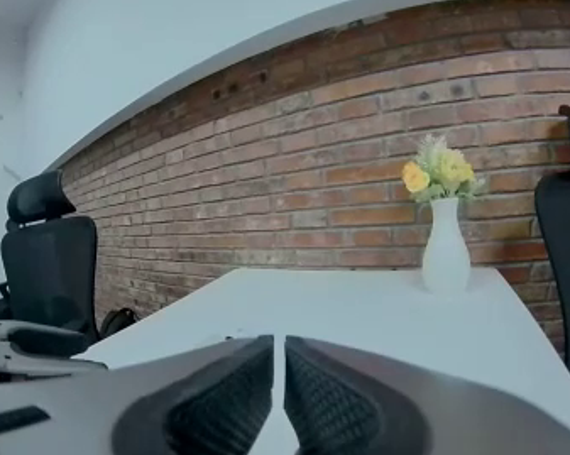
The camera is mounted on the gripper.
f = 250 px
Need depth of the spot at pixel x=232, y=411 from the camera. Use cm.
8 centimeters
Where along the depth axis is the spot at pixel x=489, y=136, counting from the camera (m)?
0.52 meters
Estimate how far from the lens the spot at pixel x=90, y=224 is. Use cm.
79 centimeters
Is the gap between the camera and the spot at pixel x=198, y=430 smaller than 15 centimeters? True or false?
true
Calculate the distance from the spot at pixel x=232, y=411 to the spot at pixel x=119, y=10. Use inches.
58 inches
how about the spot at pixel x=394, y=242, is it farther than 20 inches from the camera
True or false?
true
